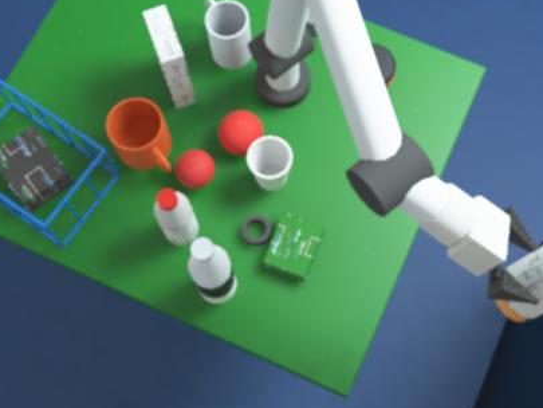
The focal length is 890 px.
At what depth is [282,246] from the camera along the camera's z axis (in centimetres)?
141.8

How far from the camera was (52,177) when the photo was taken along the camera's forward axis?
1442 mm

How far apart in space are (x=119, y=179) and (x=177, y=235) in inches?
6.66

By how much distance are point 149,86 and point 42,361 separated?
1.022m

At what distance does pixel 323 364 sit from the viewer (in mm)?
1390

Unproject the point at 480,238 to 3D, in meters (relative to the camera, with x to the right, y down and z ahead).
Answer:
(0.250, 0.041, 1.061)

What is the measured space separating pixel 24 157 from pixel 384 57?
0.620m

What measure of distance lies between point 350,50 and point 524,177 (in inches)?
58.89

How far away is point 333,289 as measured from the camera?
142.4 cm

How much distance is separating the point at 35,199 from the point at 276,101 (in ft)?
1.392

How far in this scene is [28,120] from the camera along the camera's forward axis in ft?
5.020

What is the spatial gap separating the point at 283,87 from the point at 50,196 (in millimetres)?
424

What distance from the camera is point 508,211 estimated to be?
1.146 meters

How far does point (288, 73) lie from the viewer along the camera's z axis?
143.3cm

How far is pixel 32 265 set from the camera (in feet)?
7.742

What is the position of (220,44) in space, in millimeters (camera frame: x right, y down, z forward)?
(-84, -263, 1464)

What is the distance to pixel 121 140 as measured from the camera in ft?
4.950

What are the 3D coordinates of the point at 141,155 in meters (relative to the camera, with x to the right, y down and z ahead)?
(-0.209, -0.079, 1.432)
